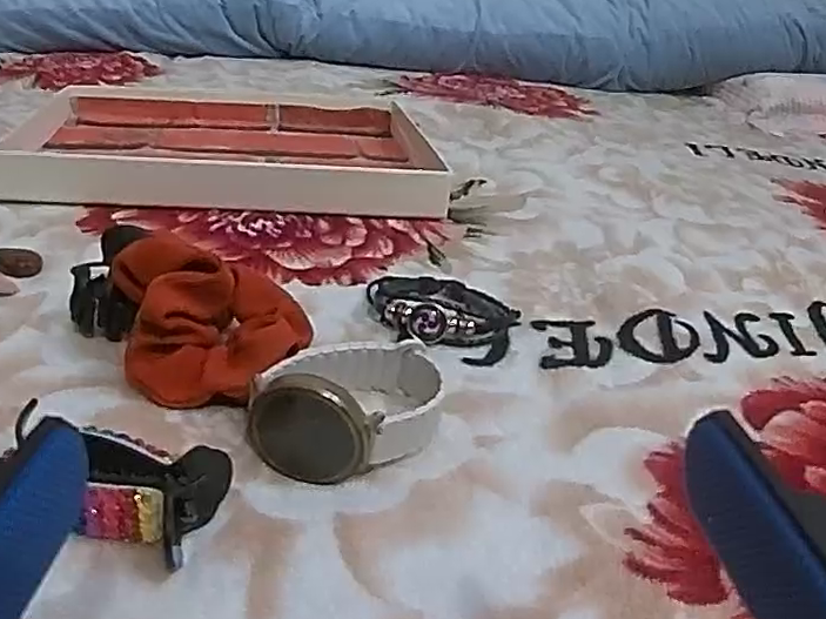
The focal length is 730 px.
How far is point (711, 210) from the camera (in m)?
0.571
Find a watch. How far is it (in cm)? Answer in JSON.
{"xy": [337, 406], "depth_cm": 24.0}
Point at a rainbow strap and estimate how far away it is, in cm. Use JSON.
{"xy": [132, 510], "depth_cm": 18.9}
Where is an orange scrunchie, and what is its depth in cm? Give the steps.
Position in the image: (202, 328)
Edge pixels: (161, 404), (228, 264)
Size in pixels = √((228 − 161)² + (404 − 264)²) = 155 px
Real size ≈ 6.3 cm
Depth = focal length × real size ÷ size in pixels = 730 × 6.3 ÷ 155 = 29.7 cm
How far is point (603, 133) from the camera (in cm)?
80.4
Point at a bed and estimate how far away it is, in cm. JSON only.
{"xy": [496, 585], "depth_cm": 19.5}
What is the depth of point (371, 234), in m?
0.493
